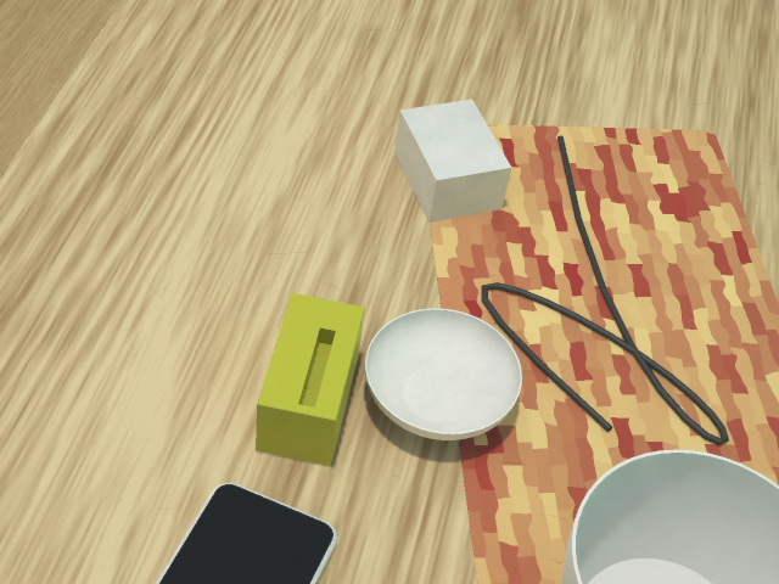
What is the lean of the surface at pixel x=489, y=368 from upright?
55 deg
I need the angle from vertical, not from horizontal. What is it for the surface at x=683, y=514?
14 deg
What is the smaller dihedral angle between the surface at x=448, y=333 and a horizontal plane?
44 deg
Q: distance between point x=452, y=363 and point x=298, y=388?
0.115 meters
